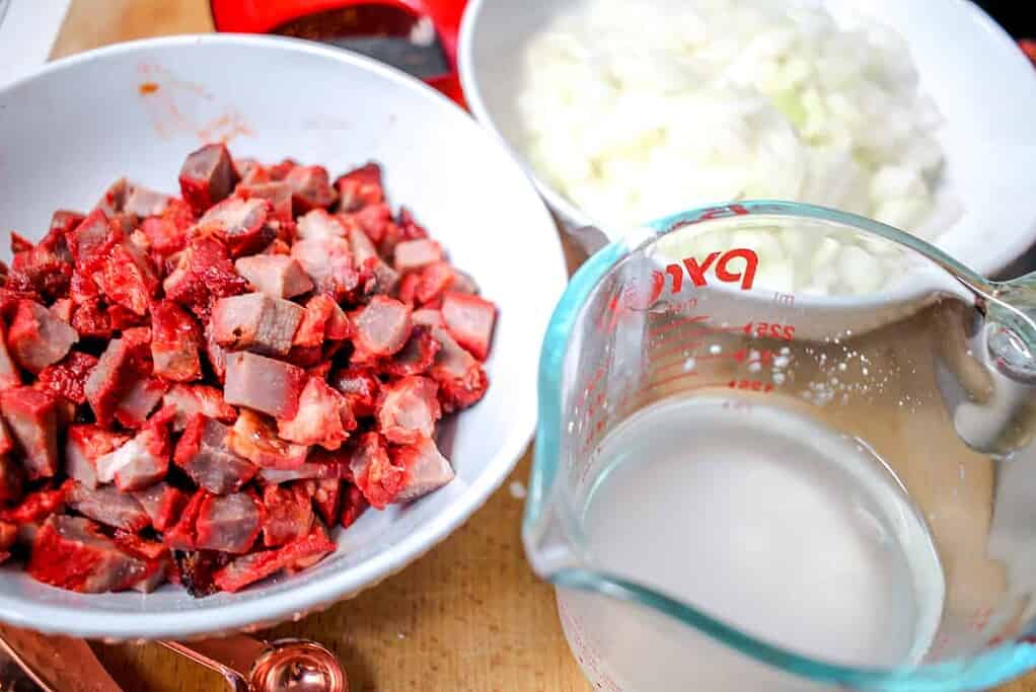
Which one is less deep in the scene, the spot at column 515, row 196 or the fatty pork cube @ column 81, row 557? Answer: Looks like the fatty pork cube @ column 81, row 557.
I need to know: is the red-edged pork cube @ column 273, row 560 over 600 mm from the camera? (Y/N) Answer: N
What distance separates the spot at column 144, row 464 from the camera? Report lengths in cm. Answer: 25.6 cm.
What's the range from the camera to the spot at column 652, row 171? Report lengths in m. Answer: Somewhere near 0.330 m.
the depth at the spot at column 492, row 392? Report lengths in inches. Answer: 11.3 in.
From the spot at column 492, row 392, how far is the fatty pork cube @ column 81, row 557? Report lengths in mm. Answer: Roughly 90 mm in a straight line.
